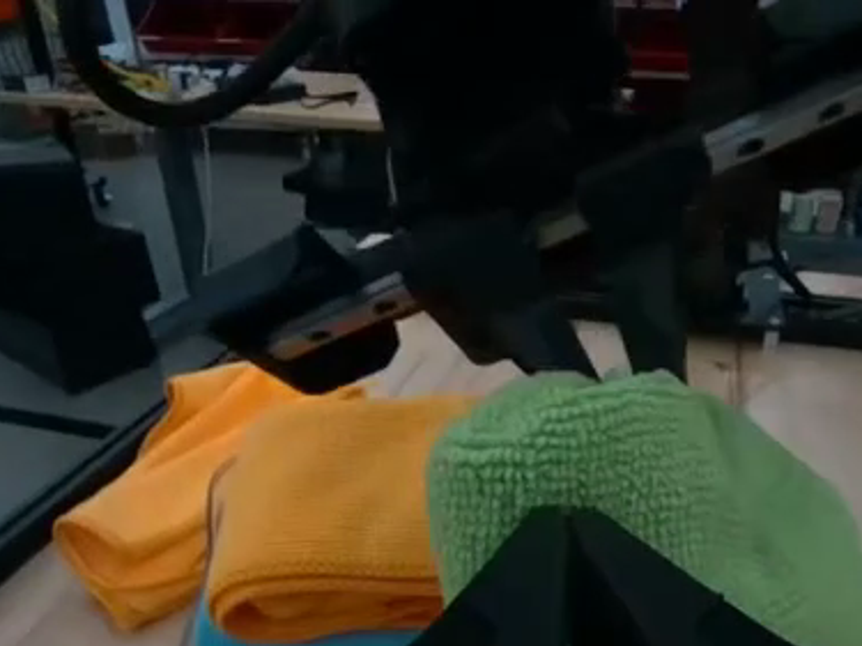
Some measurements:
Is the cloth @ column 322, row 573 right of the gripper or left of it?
Confirmed: left.

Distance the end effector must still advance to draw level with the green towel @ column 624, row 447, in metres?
The green towel @ column 624, row 447: 0.008 metres.

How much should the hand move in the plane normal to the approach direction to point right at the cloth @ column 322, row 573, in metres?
The gripper should go 0.071 metres to the left and 0.074 metres down.

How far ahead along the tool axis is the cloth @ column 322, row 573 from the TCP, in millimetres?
Something like 115 millimetres.

